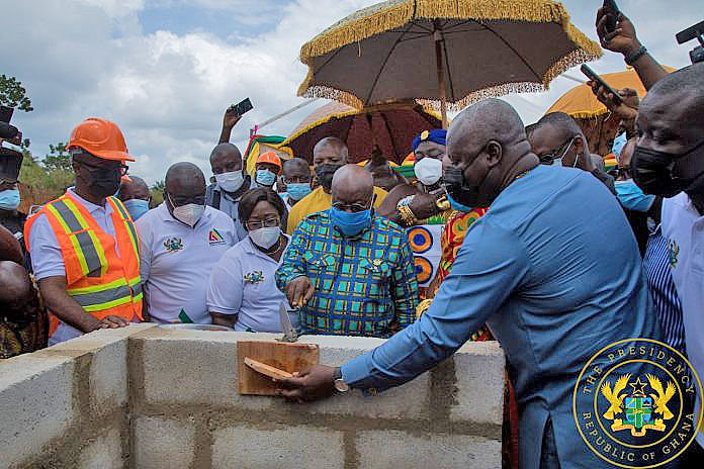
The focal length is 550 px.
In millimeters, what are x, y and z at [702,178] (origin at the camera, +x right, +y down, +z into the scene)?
(1041, -167, 1624)

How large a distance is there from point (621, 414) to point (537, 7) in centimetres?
324

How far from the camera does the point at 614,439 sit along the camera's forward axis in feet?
5.79

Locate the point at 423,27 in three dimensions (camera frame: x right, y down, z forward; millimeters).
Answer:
(684, -1984, 5242)

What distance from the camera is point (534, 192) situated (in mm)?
1796

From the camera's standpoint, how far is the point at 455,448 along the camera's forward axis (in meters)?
2.17

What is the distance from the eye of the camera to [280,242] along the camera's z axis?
147 inches

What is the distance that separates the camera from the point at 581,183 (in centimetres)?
183

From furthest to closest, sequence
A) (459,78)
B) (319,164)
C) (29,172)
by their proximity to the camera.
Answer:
(29,172) → (459,78) → (319,164)

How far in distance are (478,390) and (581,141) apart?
1499 mm

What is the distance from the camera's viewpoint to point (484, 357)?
2.09 meters

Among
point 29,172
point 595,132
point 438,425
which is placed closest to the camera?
point 438,425

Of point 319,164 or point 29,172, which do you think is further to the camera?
point 29,172

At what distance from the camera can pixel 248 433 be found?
230cm

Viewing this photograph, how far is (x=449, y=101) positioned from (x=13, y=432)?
203 inches

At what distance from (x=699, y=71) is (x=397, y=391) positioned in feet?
4.95

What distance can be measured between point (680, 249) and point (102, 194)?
2.77 metres

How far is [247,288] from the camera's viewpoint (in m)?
3.42

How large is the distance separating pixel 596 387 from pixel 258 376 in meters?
1.28

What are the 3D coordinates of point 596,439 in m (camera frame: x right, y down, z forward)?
(0.79, 0.66, 1.76)

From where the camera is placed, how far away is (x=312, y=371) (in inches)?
83.9

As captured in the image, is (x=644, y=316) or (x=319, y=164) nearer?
(x=644, y=316)

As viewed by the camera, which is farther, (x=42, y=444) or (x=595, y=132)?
(x=595, y=132)
